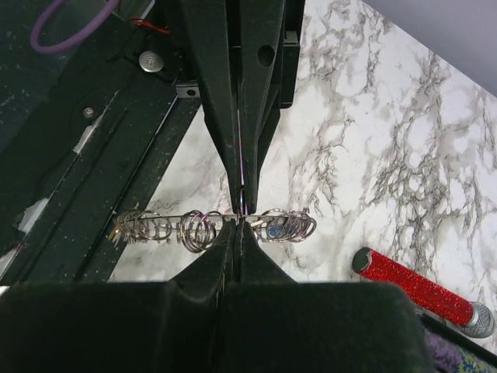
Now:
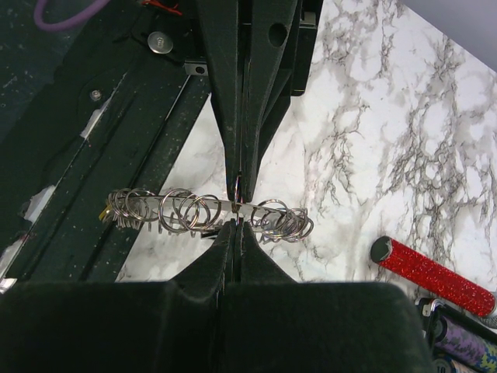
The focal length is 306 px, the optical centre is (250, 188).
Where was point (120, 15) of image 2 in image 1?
[113, 35]
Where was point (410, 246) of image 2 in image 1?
[391, 257]
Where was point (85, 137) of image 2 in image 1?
[78, 152]
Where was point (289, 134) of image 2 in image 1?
[274, 148]
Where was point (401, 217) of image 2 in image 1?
[384, 228]
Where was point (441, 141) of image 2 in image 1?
[425, 153]
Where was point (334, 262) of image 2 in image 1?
[316, 272]
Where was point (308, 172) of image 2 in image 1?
[292, 185]
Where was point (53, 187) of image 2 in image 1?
[47, 200]
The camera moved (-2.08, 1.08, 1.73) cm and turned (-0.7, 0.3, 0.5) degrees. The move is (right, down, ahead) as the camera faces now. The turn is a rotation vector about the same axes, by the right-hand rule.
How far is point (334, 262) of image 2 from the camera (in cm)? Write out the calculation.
In image 1: (316, 272)
Lens distortion: small
With the camera's turn undone = (316, 272) rotated by (0.7, -0.3, -0.5) degrees = (315, 267)
Disparity in x = 315 - 334 = -19 px
Pixels from centre = 315 - 250 = 65 px
Depth = (focal length * move right - pixels from centre * move ahead) / disparity = (306 * (-2.08) - 65 * 1.73) / (-19) = (-636.48 - 112.45) / (-19) = -748.93 / (-19) = 39.4 cm
